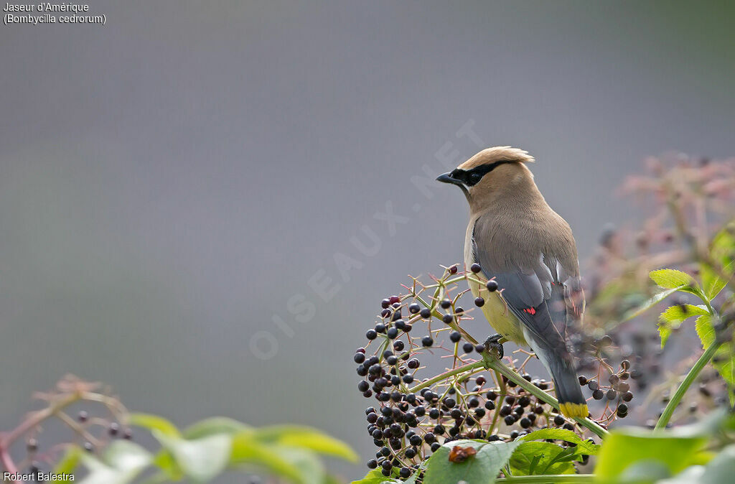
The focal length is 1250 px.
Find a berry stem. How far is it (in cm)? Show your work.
Position in the image: (538, 392)
Edges: (482, 355), (606, 436)
Size in pixels = √((606 - 482)² + (436 - 355)²) = 148 px
Real size ≈ 7.1 cm
Depth = focal length × real size / size in pixels = 1250 × 7.1 / 148 = 60.0 cm
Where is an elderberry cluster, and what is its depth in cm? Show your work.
Position in the image: (448, 391)
Edges: (355, 356), (624, 416)
Size in pixels = √((624 - 355)² + (416 - 356)²) = 276 px
Real size ≈ 14.3 cm
Depth = focal length × real size / size in pixels = 1250 × 14.3 / 276 = 64.8 cm
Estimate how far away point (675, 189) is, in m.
0.52
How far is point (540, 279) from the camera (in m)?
0.96
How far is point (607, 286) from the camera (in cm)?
50.5
